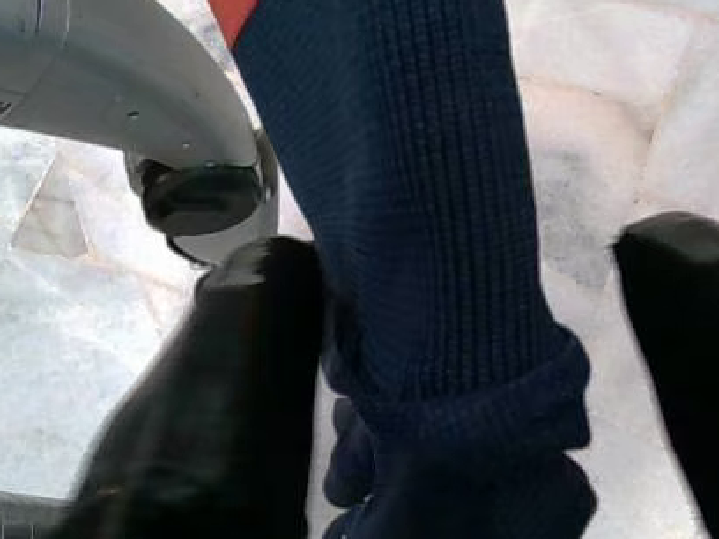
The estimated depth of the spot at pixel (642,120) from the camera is 87.3 cm.
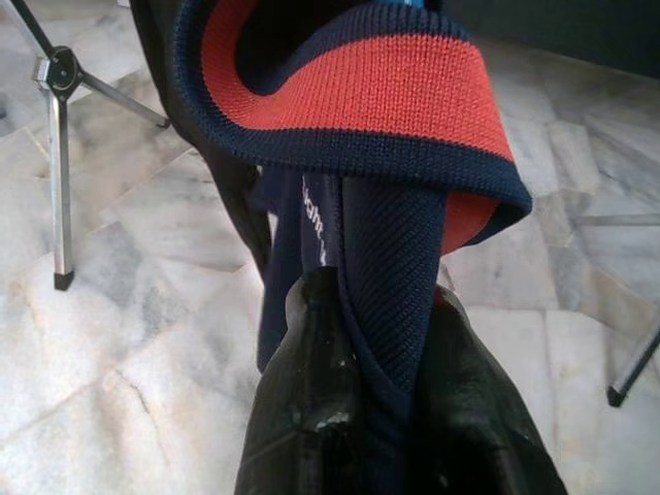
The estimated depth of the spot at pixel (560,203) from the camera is 110.2 cm.
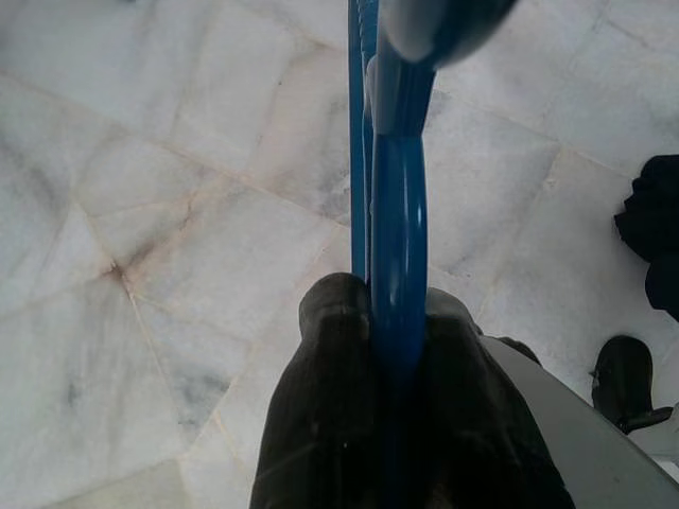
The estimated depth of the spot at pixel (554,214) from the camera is 63.5 cm.
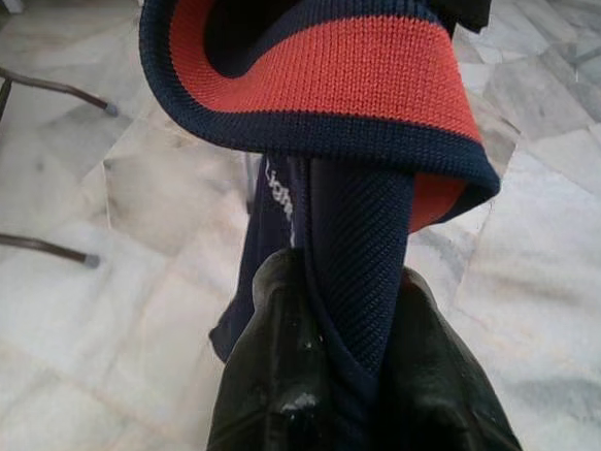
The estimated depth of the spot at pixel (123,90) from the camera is 115.7 cm.
